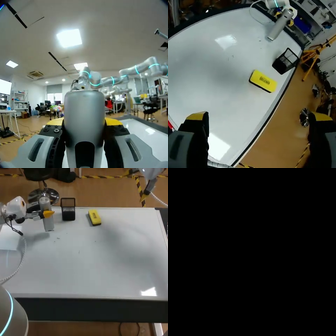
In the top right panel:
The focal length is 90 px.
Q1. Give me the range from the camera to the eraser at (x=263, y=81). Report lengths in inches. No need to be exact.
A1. 14 inches

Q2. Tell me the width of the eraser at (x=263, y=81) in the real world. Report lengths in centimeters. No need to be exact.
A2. 5 centimeters

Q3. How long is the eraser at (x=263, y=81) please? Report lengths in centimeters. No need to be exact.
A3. 12 centimeters

